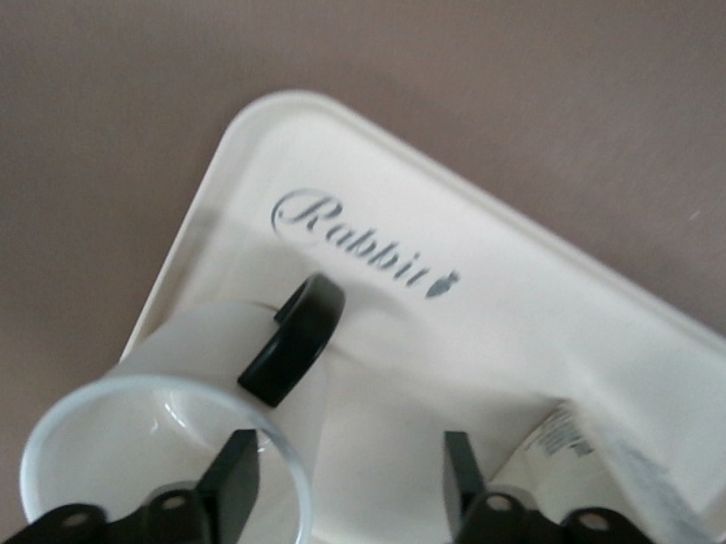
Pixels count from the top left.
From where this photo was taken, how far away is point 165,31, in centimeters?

about 20.6 centimeters

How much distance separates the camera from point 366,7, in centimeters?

about 19.8 centimeters

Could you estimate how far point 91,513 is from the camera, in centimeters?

about 10.9 centimeters

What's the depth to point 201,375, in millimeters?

about 158 millimeters

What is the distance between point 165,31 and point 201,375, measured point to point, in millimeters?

about 141 millimeters

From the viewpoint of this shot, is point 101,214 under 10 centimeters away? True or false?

false

